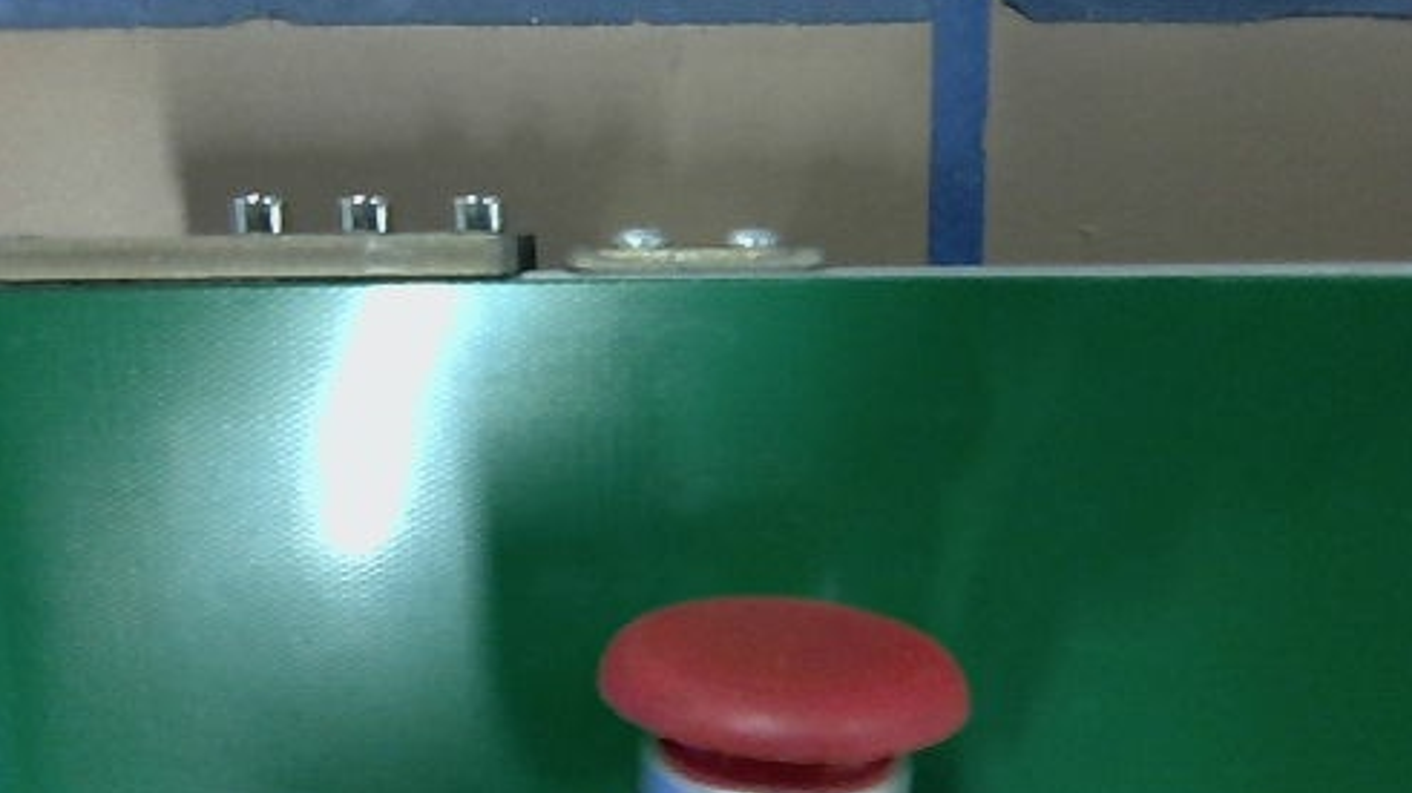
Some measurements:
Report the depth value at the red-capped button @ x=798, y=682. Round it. Around 14cm
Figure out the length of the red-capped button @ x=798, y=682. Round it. Around 4cm
